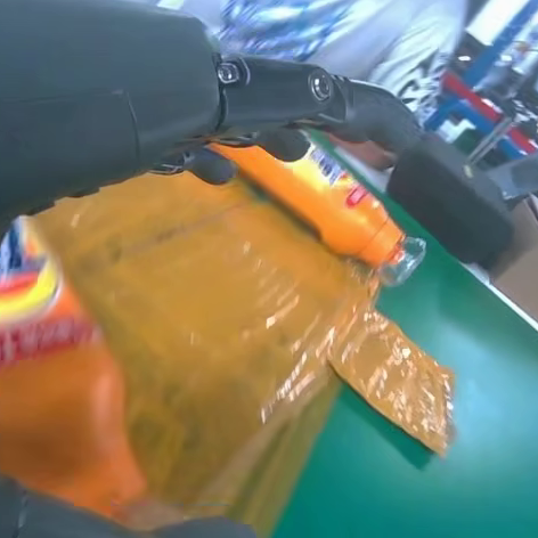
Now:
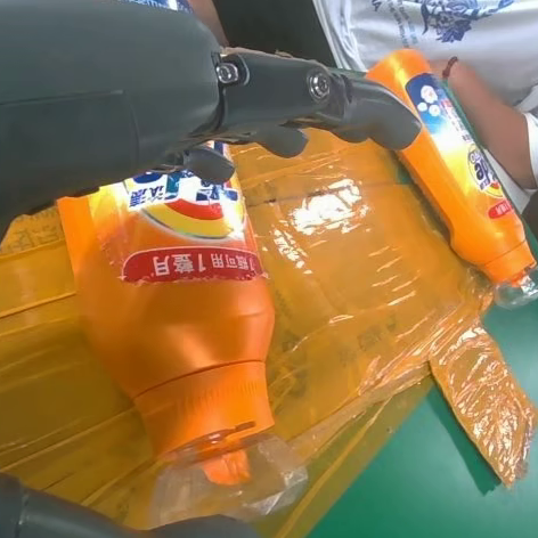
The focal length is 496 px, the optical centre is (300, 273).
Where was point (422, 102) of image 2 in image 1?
hidden
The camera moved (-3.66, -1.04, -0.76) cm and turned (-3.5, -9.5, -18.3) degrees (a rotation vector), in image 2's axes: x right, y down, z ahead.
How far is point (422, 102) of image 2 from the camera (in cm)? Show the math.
Same point in image 1: hidden, so can't triangulate
Estimated depth ≈ 51.2 cm
